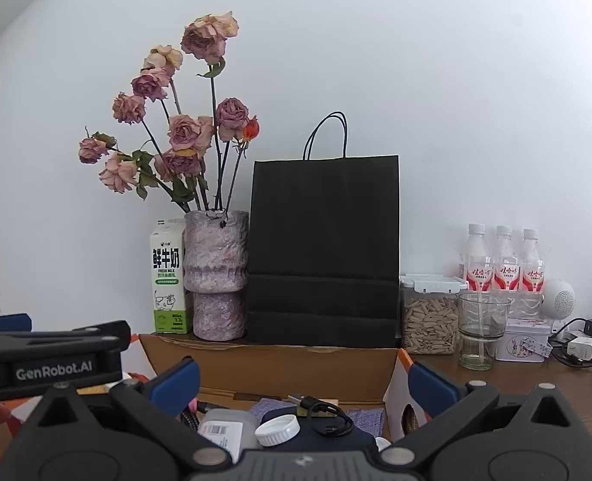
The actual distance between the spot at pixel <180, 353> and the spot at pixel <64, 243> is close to 0.76 m.
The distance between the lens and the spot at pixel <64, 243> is 0.82 m.
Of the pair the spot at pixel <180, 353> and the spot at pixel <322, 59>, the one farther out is the spot at pixel <322, 59>.
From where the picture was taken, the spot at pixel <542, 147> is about 0.52 m away.
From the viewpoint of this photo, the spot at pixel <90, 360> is 0.12 m away.
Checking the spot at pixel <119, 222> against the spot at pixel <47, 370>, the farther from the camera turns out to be the spot at pixel <119, 222>.
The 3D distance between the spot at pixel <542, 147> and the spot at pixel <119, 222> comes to 1.04 m.
